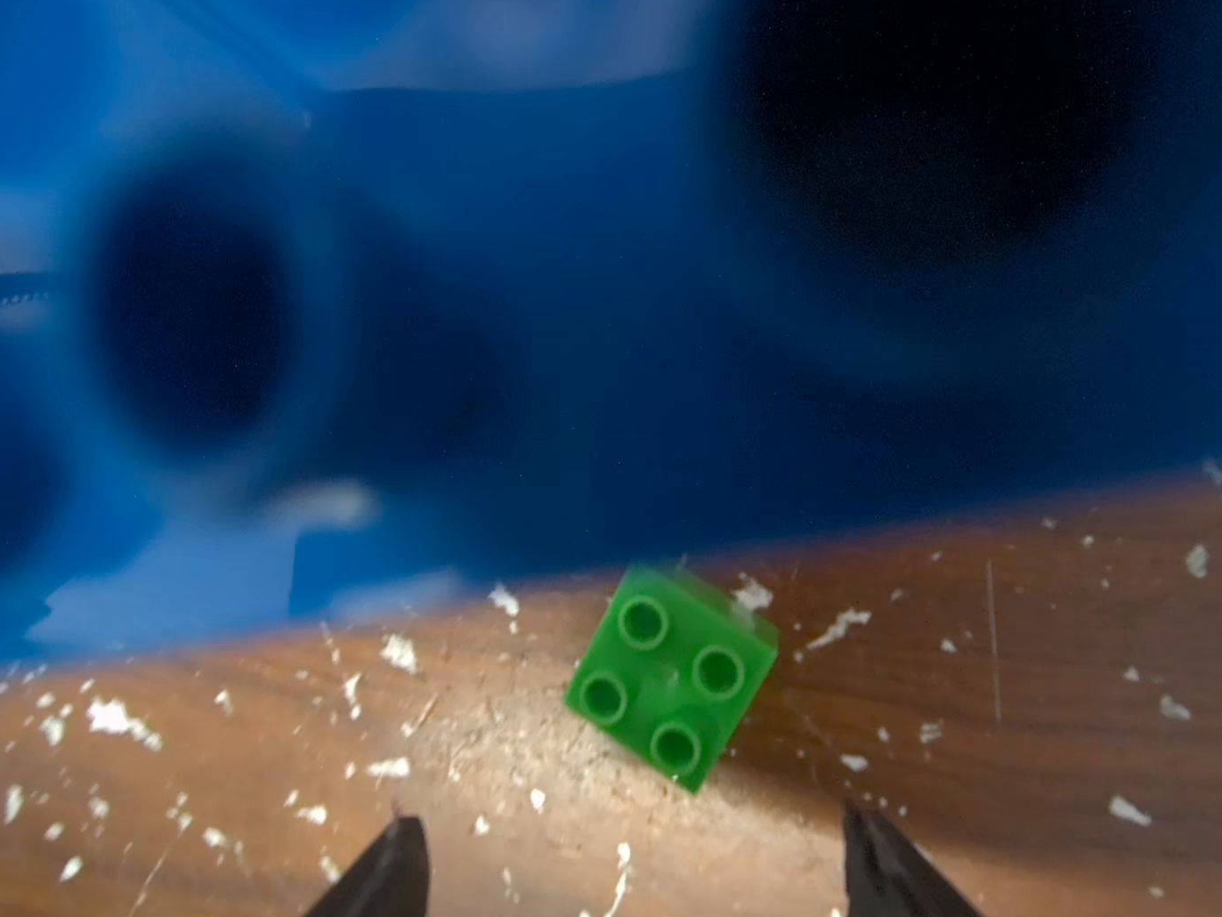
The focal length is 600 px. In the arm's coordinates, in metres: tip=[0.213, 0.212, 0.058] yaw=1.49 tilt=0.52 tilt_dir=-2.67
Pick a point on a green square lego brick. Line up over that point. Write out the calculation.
Green square lego brick: pixel (681, 654)
Spot straight below the gripper: (655, 790)
Offset right in the picture ≈ 0.005 m
Offset up in the picture ≈ 0.024 m
Picture right, in the arm's axes = (cos(yaw), sin(yaw)) = (cos(1.49), sin(1.49)) = (0.081, 0.997)
Picture up, in the arm's axes = (-sin(yaw), cos(yaw)) = (-0.997, 0.081)
Move = offset right × picture right + offset up × picture up = 0.005 × (0.081, 0.997) + 0.024 × (-0.997, 0.081) = (-0.024, 0.007) m
New position = tip + move = (0.213, 0.212) + (-0.024, 0.007) = (0.189, 0.219) m
Length of the move = √((-0.024)² + 0.007²) = 0.025 m
Already lined up (within 0.02 m)? 0.025 ≥ 0.02, so no
